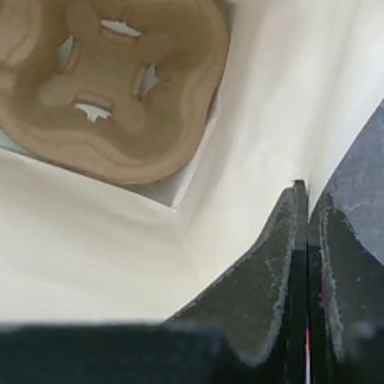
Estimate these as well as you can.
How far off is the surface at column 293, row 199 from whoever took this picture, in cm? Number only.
13.7

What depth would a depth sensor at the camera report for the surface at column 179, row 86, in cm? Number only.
32.6

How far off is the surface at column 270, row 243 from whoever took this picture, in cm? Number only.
11.2

